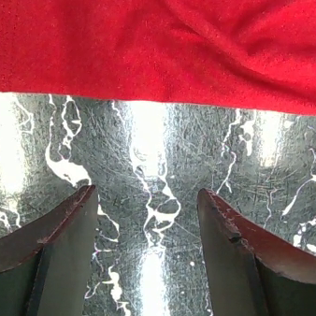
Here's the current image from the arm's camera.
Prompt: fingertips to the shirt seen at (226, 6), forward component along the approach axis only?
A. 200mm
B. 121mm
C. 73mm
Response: B

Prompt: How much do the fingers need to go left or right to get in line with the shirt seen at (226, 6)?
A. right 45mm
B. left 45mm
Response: A

